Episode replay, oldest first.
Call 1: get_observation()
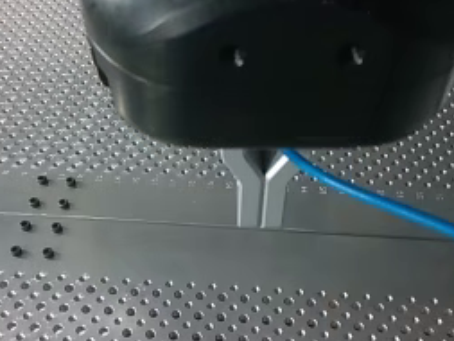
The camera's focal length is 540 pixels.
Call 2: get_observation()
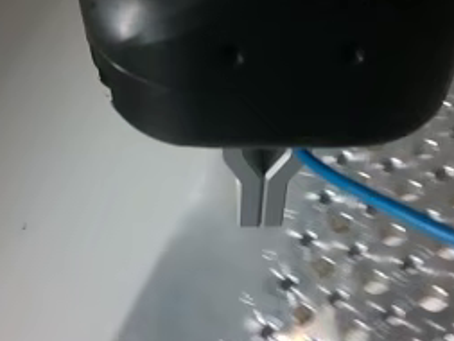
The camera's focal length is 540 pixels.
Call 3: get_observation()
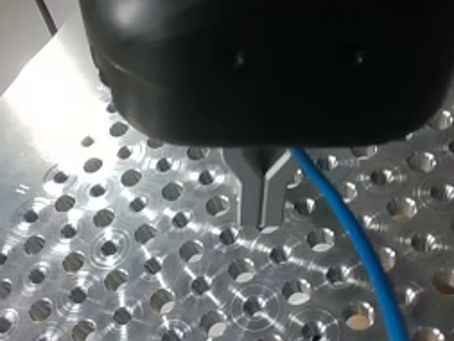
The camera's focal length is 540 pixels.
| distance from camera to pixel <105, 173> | 22.1 centimetres |
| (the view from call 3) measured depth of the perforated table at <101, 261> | 19.6 centimetres |
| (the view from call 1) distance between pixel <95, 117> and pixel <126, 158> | 7.9 centimetres |
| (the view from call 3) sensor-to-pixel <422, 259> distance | 16.9 centimetres |
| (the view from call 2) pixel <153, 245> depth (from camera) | 24.7 centimetres |
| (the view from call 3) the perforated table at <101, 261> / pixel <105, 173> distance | 4.0 centimetres |
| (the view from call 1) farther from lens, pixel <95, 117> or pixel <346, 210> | pixel <95, 117> |
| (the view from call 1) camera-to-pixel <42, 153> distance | 60.3 centimetres |
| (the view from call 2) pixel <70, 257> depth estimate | 26.1 centimetres |
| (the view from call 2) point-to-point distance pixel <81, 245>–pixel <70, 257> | 0.8 centimetres |
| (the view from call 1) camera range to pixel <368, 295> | 49.4 centimetres |
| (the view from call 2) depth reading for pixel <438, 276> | 19.1 centimetres |
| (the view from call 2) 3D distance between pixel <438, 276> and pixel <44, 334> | 16.8 centimetres |
